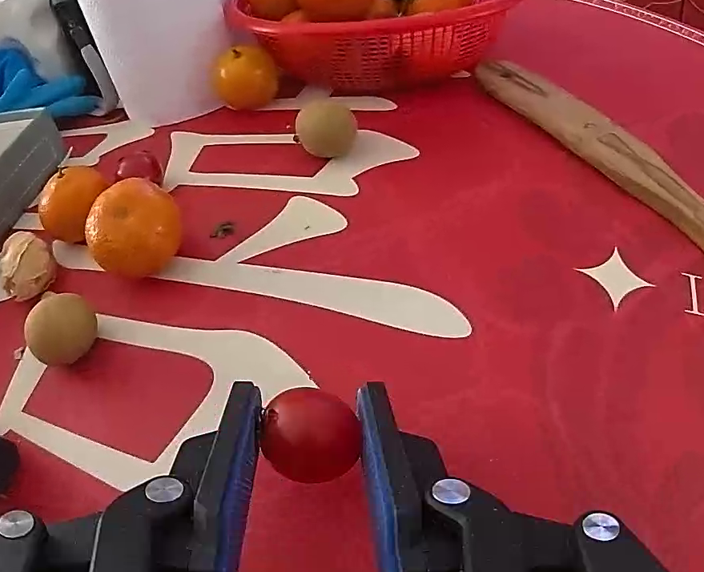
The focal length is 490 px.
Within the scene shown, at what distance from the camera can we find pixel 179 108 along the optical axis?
0.818ft

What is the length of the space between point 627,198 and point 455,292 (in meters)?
0.090

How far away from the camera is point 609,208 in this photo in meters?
0.177

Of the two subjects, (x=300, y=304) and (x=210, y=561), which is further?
(x=300, y=304)

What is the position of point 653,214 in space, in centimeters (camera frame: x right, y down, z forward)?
(12.3, -2.8, 17.3)

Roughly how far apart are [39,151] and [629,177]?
0.293 meters

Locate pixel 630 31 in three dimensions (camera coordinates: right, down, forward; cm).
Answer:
(20.4, -17.8, 28.0)

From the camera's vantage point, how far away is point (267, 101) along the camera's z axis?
0.799ft

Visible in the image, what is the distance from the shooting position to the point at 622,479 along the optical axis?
115 mm

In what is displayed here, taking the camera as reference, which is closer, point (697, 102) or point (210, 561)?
point (210, 561)

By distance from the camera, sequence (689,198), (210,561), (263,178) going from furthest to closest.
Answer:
(263,178)
(689,198)
(210,561)

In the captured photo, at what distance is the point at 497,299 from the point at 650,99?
17.1 centimetres

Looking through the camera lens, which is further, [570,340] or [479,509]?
[570,340]

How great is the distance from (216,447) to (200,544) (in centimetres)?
2.4

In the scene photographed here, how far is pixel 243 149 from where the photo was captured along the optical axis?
229mm

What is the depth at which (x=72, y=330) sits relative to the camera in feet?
0.491

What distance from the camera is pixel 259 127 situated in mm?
239

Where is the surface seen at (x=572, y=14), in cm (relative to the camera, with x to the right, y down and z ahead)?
(16.7, -19.6, 29.9)

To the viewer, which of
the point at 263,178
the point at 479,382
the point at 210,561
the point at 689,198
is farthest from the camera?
the point at 263,178

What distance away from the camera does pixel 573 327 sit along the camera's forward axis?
14.8 cm

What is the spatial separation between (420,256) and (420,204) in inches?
1.05

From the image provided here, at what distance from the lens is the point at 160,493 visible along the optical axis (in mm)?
76

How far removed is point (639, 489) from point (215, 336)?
14.1cm
